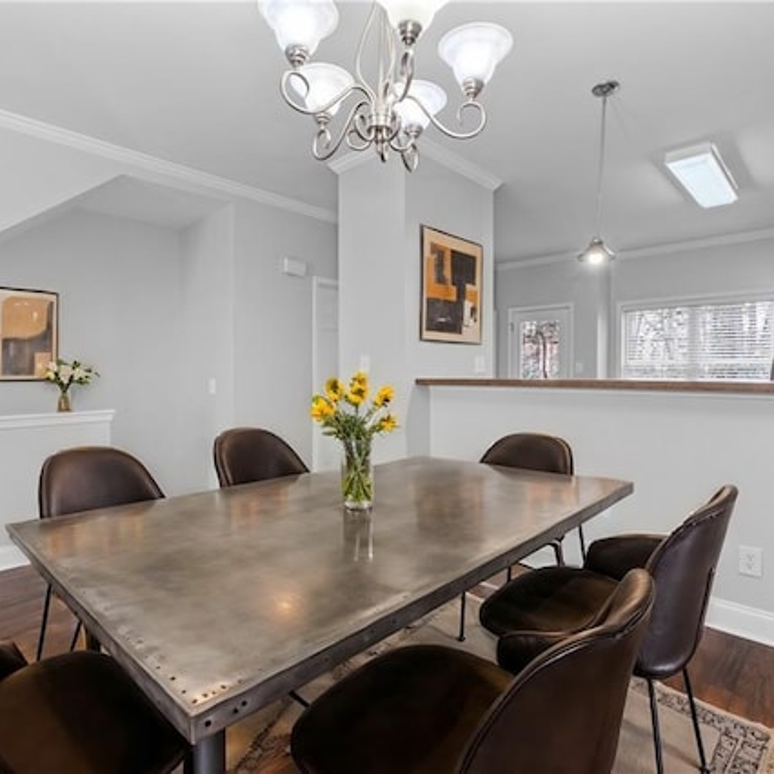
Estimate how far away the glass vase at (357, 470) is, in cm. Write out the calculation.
Edges: (357, 439), (357, 510)
Actual size ≈ 21.8 cm
Apparent size = 510 - 439 = 71 px
Focal length ≈ 530 px
Depth = focal length * actual size / apparent size = 530 * 21.8 / 71 = 162.7 cm
